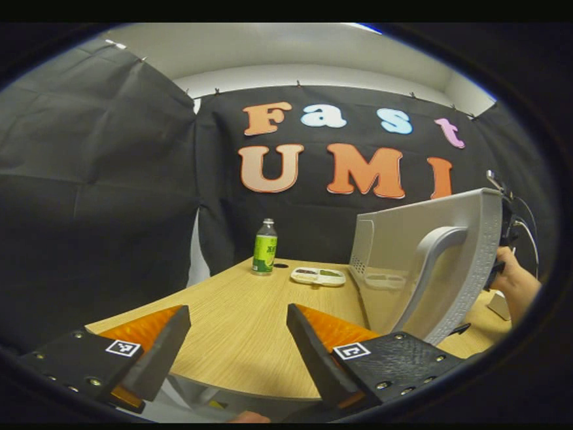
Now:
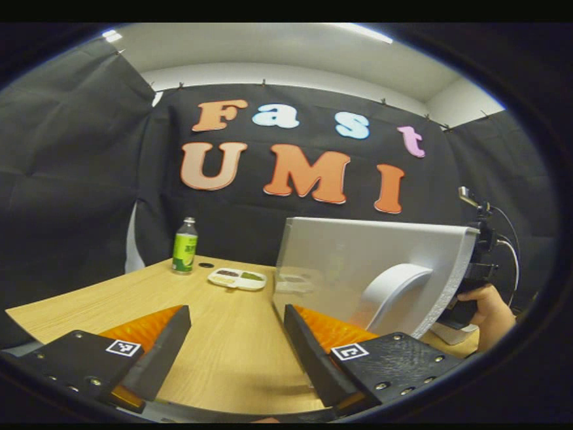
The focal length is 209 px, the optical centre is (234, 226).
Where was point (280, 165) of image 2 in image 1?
[339, 164]
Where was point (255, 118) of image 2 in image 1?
[303, 120]
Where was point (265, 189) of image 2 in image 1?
[329, 188]
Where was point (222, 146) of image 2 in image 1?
[279, 148]
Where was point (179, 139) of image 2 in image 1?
[233, 144]
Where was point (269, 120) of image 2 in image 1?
[317, 120]
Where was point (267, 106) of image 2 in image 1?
[311, 107]
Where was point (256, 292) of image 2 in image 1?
[339, 288]
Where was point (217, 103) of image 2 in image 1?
[261, 106]
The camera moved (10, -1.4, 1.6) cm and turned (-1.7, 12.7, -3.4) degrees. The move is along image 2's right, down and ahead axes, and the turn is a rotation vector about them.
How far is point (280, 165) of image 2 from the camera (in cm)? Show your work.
Same point in image 1: (339, 164)
Lens distortion: too large to triangulate
Depth ≈ 93.0 cm
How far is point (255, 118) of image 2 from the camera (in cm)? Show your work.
Same point in image 1: (303, 120)
Lens distortion: too large to triangulate
Depth ≈ 98.1 cm
